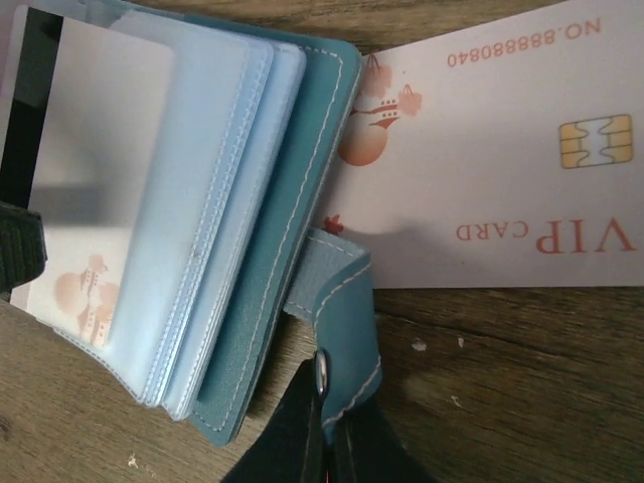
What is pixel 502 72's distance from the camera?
0.079 meters

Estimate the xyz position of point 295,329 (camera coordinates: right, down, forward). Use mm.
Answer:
(-6, 23, 103)

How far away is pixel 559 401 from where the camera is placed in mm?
78

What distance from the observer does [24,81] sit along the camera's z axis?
0.111m

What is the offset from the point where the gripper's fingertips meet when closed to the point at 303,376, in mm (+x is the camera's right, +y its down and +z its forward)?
(-5, -6, -14)

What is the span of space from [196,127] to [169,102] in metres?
0.011

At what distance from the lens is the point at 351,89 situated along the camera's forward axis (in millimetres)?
84

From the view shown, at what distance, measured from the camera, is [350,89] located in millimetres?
84

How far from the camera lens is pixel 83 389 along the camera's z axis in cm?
14.3

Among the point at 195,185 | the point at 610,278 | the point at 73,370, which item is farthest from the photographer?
the point at 73,370

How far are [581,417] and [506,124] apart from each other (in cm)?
6.0

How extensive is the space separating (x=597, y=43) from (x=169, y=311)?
109mm

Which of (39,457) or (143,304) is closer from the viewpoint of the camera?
(143,304)

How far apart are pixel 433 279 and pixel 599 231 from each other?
0.106 ft

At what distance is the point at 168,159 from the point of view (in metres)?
0.098

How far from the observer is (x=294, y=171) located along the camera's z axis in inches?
3.43

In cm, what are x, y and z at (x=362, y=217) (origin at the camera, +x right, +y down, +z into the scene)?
(1.0, -0.6, 9.3)

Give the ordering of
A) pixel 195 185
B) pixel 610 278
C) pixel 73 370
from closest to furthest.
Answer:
pixel 610 278
pixel 195 185
pixel 73 370

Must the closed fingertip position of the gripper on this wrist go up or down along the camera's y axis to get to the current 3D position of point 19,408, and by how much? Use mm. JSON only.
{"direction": "down", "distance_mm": 35}

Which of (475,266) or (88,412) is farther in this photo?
(88,412)

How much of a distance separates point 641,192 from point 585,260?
0.015m

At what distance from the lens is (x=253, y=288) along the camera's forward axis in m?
0.092

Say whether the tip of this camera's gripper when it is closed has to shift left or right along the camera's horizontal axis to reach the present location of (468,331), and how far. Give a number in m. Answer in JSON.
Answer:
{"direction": "right", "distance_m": 0.031}

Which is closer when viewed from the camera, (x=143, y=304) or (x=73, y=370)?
(x=143, y=304)

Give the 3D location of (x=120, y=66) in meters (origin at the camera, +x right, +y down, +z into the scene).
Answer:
(-0.052, -0.046, 0.102)

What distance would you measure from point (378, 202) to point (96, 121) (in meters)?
0.080

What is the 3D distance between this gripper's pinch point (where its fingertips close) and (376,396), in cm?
2.5
